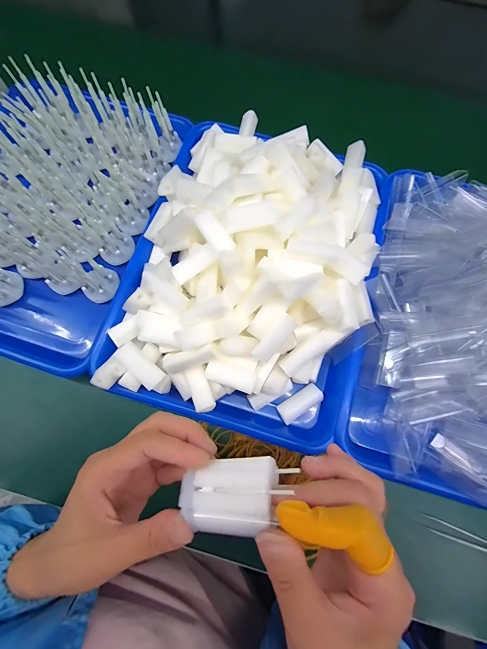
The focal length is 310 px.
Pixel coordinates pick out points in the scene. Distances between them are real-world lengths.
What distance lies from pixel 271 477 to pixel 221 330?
0.122 metres

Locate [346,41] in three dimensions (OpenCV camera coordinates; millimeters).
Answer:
(457, -1259, 1361)

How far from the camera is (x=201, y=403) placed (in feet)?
0.869

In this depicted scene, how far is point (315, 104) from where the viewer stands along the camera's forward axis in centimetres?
153.7

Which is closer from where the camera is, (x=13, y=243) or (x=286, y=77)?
(x=13, y=243)

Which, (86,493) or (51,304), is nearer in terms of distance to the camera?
(86,493)

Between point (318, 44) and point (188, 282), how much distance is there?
160.7 centimetres

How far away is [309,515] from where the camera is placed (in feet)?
0.514

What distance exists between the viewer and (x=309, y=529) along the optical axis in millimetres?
154

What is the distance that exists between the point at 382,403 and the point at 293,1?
153.2cm

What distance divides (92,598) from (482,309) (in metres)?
0.407

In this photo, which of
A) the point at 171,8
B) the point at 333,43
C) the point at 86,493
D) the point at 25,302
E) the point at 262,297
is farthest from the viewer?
the point at 333,43

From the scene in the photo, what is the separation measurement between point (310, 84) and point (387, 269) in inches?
62.64

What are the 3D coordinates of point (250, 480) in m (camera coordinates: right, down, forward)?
(0.004, 0.091, 0.179)

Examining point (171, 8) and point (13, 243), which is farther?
point (171, 8)

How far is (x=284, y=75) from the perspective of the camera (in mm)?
1363

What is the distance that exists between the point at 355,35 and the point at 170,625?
6.375ft

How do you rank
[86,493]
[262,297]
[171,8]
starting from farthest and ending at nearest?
[171,8] > [262,297] > [86,493]

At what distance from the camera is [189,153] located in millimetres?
355

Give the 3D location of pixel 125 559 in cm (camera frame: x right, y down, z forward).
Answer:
(-6.9, 13.8, 17.9)

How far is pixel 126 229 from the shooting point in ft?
1.163

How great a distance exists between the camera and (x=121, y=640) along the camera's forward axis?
21.6cm

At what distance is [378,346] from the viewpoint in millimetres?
304
